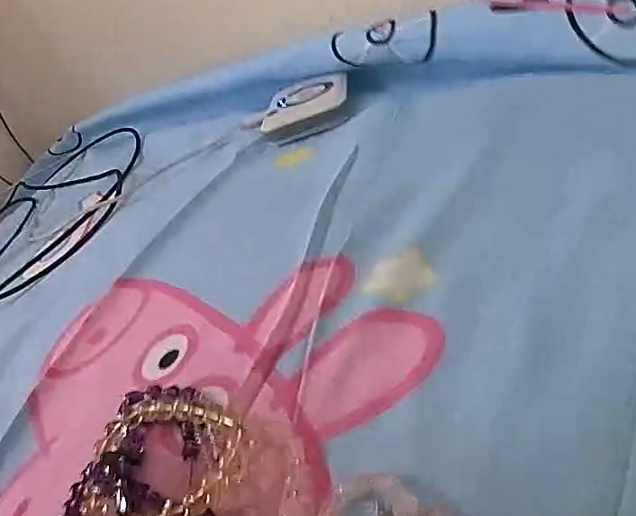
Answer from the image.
depth from camera for the white charger puck located at (306, 104)
Report lengths in centimeters. Reply in plain English.
Somewhere near 36.9 cm.
Tell me how far into the scene point (366, 24) sits, measured from the camera. Report lengths in centimeters. Reply in plain English.
Roughly 37.1 cm.
If you stretched a string from point (416, 466) straight to the white charger puck located at (306, 104), how long would it be in centimeters? Reply in plain English.
28.3 cm or so.
